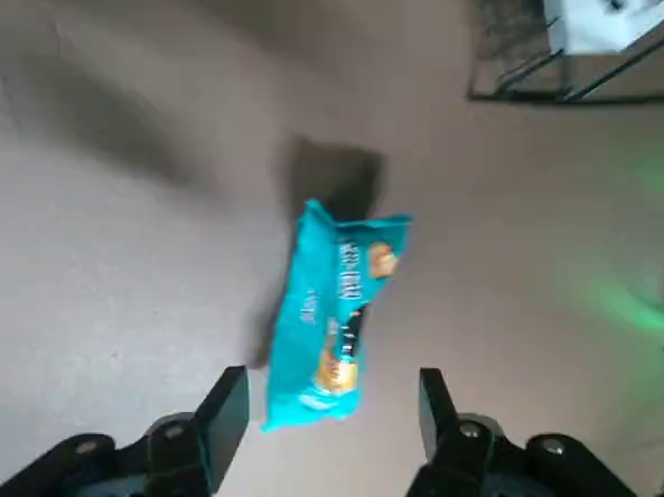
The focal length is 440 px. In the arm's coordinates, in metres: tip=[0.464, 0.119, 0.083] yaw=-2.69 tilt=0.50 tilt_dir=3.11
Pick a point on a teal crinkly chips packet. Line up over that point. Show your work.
Teal crinkly chips packet: pixel (334, 313)
Spot straight below the gripper: (278, 294)
Gap right in the image ≈ 0.015 m
Gap up in the image ≈ 0.005 m (measured parallel to the ground, though from here the point appears below the landing spot)
Image right, in the arm's axes = (cos(yaw), sin(yaw)) = (cos(-2.69), sin(-2.69)) = (-0.900, -0.436)
Image up, in the arm's axes = (-sin(yaw), cos(yaw)) = (0.436, -0.900)
Move = gap right * image right + gap up * image up = 0.015 * (-0.900, -0.436) + 0.005 * (0.436, -0.900) = (-0.011, -0.011) m
New position = tip + move = (0.464, 0.119) + (-0.011, -0.011) = (0.453, 0.108) m
Length of the move = sqrt((-0.011)^2 + (-0.011)^2) = 0.016 m
Already lined up (within 0.02 m)? 0.016 < 0.02, so yes
